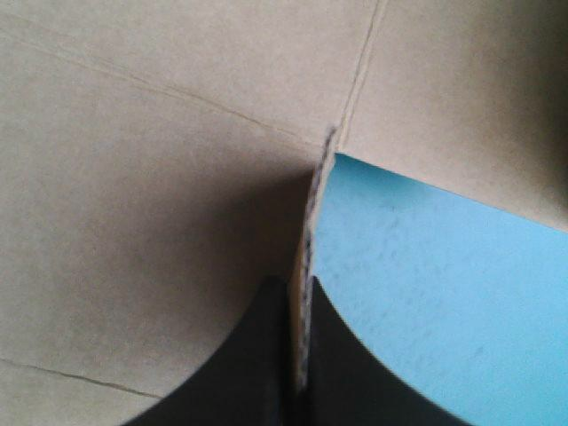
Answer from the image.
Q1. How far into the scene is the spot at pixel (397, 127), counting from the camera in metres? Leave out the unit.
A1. 0.208

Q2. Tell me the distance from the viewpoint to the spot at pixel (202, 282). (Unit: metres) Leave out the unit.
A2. 0.188

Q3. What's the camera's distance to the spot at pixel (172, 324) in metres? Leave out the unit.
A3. 0.187

